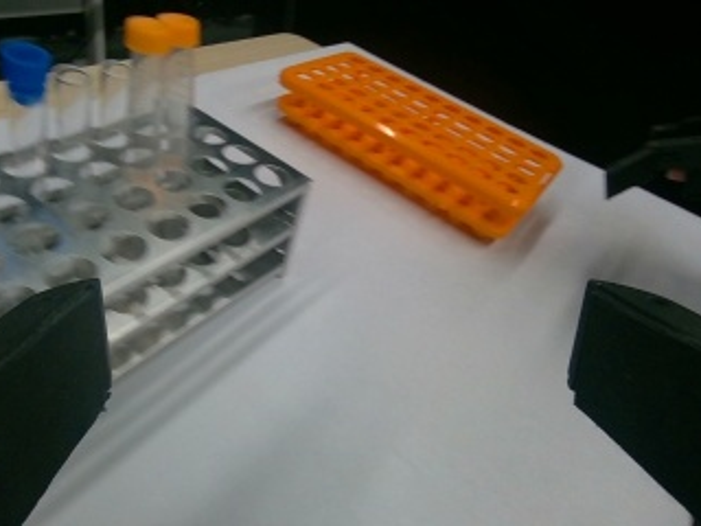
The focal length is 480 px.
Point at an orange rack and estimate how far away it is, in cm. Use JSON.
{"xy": [474, 172], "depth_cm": 37.2}
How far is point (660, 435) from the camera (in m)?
0.068
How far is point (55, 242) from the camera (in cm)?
18.7
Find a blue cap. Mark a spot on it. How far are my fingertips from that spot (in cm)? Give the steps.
Where the fingertips would meet: at (336, 294), depth ≈ 11.4 cm
Blue cap: at (27, 58), depth ≈ 18.0 cm
Ahead = object depth − fingertip depth = 18.0 − 11.4 = 6.6 cm
Right of the fingertips ≈ -11.2 cm
Down from the fingertips ≈ -8.6 cm
Distance = √(ahead² + right² + down²) = √(6.6² + (-11.2)² + (-8.6)²) = 15.6 cm
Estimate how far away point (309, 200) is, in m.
0.374
